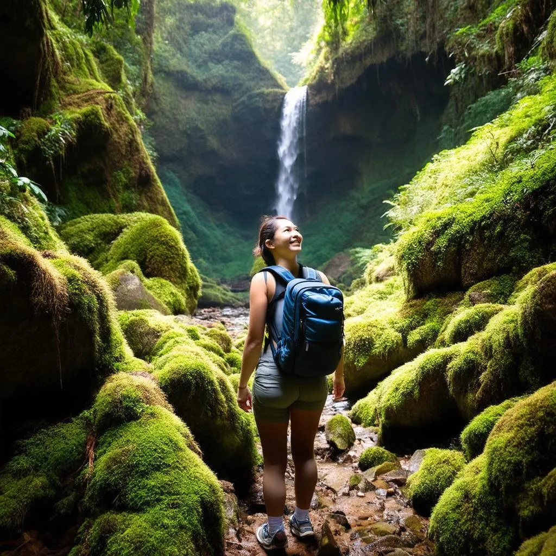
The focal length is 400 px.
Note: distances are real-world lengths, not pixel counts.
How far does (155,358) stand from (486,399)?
9.23 ft

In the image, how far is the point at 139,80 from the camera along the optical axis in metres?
15.6

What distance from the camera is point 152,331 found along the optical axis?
170 inches

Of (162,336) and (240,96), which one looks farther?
(240,96)

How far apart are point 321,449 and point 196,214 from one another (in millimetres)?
24651

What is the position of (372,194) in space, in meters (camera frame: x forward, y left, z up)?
(22.77, -5.42, 4.79)

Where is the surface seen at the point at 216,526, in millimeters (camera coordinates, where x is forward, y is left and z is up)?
(2131, 329, -1338)

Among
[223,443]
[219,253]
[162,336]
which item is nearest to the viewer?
[223,443]

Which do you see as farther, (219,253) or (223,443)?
(219,253)

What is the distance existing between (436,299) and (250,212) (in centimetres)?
2565

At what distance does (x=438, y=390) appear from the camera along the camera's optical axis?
11.5 feet

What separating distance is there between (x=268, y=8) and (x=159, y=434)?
40.0 m

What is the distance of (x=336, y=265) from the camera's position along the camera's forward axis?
69.2 feet

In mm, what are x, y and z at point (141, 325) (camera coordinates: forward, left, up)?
(4332, 1495, -520)

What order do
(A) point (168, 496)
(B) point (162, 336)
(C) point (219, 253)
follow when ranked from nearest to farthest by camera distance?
(A) point (168, 496) < (B) point (162, 336) < (C) point (219, 253)

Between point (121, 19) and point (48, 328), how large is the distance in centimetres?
1484

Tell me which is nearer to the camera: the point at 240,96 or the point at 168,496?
the point at 168,496

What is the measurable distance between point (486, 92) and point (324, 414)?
1046 centimetres

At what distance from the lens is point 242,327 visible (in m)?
10.9

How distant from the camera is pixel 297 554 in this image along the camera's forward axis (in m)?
2.37

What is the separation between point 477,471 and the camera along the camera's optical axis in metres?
2.26

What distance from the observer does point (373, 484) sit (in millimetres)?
3191

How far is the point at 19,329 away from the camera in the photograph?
229 cm
